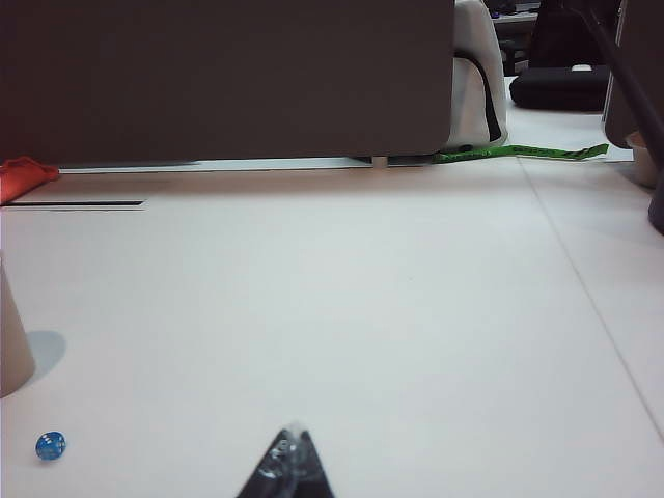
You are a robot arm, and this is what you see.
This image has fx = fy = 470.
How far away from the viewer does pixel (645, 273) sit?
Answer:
Maybe 16.2in.
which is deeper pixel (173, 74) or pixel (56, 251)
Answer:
That's pixel (173, 74).
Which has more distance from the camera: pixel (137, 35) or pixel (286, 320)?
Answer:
Pixel (137, 35), it's more distant.
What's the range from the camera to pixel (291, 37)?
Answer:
Approximately 24.7in.
